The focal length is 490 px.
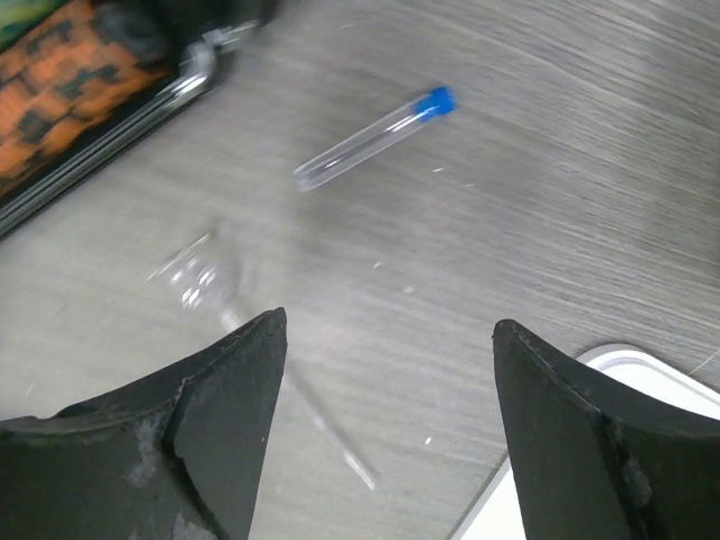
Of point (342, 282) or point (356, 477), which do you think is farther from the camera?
point (356, 477)

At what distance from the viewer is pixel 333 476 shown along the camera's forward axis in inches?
11.20

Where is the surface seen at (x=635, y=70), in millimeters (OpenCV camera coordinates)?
(137, -99, 230)

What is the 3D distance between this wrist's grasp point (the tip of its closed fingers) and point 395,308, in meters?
0.112

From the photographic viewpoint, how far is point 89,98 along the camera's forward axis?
202 millimetres

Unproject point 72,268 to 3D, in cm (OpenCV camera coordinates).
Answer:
(-14.6, -0.1, 25.9)

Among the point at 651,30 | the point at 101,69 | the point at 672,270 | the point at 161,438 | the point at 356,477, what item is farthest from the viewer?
the point at 356,477

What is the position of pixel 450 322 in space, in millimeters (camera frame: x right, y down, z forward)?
(50, 29, 262)

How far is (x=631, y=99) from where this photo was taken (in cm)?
23.4

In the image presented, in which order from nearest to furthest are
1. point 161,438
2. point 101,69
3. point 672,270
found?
1. point 161,438
2. point 101,69
3. point 672,270

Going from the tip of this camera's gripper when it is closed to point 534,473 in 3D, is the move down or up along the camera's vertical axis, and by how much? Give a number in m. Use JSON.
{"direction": "down", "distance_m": 0.027}

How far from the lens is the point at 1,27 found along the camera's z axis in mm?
201

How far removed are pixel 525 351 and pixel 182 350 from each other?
0.209 m

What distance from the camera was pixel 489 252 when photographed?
253mm

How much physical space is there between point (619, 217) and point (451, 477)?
176 millimetres

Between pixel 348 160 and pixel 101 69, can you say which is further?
pixel 348 160

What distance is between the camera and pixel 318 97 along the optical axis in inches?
9.34

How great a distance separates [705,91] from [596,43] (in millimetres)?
63

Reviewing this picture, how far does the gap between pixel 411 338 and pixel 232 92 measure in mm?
153

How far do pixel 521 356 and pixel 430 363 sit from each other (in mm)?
159

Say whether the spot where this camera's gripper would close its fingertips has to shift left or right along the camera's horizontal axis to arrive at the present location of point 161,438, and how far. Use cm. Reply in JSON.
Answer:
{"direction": "left", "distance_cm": 3.8}

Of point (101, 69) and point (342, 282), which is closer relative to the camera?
point (101, 69)

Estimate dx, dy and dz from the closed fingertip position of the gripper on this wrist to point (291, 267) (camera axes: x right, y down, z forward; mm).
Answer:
(-44, -19, 108)

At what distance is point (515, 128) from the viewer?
0.782 feet

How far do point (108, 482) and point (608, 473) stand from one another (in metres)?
0.066

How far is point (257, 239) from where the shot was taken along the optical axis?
254mm

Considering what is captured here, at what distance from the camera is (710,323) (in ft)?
0.852
